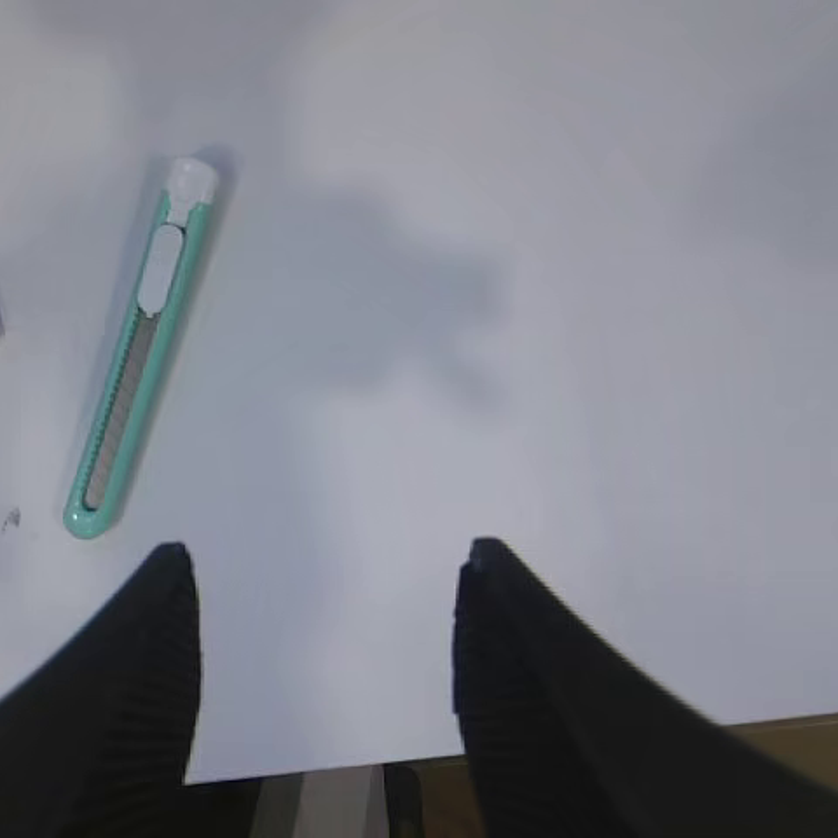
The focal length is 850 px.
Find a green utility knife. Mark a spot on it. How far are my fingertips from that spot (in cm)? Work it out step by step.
Where the fingertips would meet: at (323, 565), depth ≈ 12.1 cm
Green utility knife: at (121, 423), depth ≈ 27.8 cm
Forward = object depth - fingertip depth = 27.8 - 12.1 = 15.7 cm
Right of the fingertips ≈ -6.7 cm
Down from the fingertips ≈ -1.3 cm
Straight-line distance = √(forward² + right² + down²) = √(15.7² + (-6.7)² + (-1.3)²) = 17.1 cm
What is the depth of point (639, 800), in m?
0.063
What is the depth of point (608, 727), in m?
0.074
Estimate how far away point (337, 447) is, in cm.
28.2
